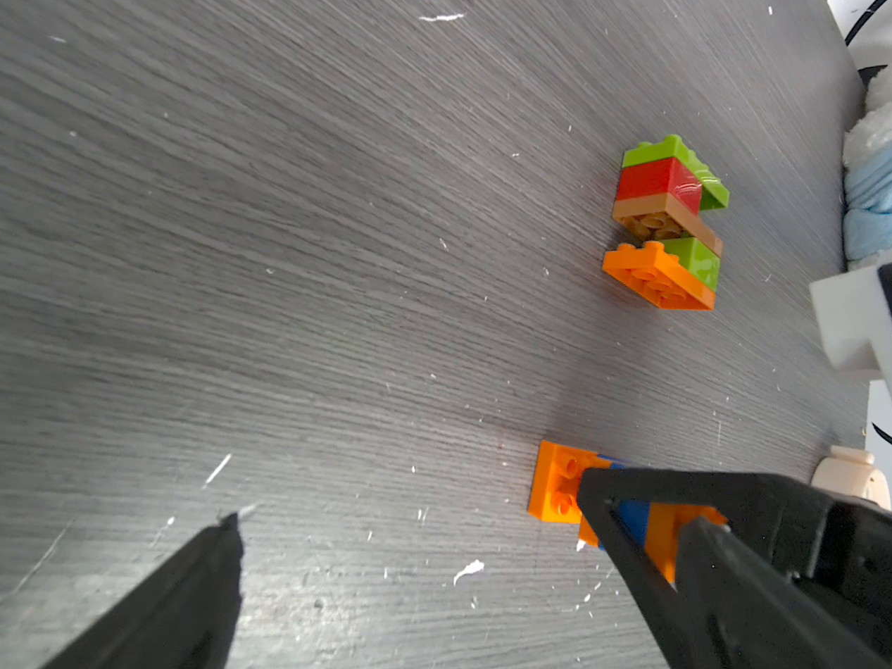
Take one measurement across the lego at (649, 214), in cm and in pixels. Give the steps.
Real size ~ 5.5 cm
Endpoints: (614, 206), (712, 230)
Size in the image = sqrt((712 - 614)**2 + (230 - 206)**2) = 101 px
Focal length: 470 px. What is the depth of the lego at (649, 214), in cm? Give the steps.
Depth = focal length * real size / size in the image = 470 * 5.5 / 101 = 25.6 cm
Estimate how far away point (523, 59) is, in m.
0.22
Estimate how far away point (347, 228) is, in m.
0.17
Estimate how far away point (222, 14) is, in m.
0.14
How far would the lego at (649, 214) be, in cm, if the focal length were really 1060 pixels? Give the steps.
Depth = focal length * real size / size in the image = 1060 * 5.5 / 101 = 57.7 cm
